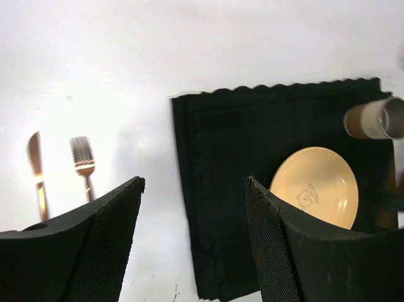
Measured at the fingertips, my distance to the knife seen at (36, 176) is 30.6 centimetres.
